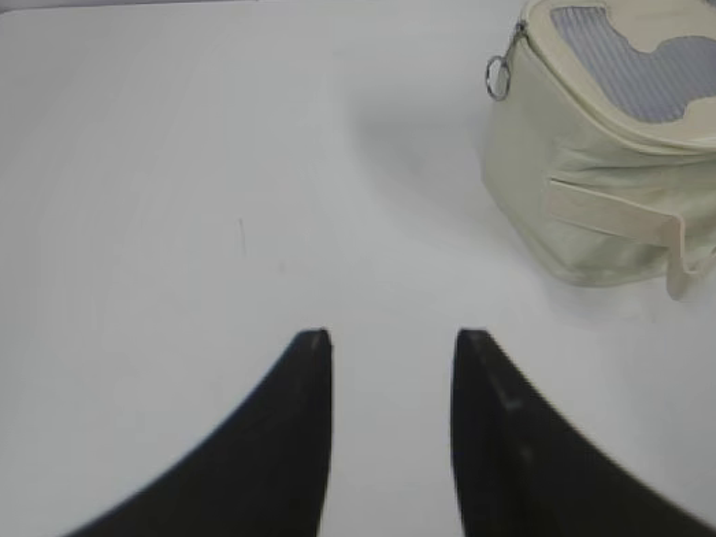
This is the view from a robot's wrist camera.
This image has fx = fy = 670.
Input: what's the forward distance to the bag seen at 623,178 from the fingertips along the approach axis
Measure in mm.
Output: 252 mm
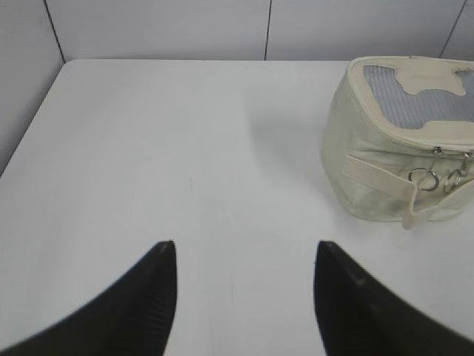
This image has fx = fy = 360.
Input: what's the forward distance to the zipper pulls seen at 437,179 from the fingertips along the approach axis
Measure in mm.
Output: 244 mm
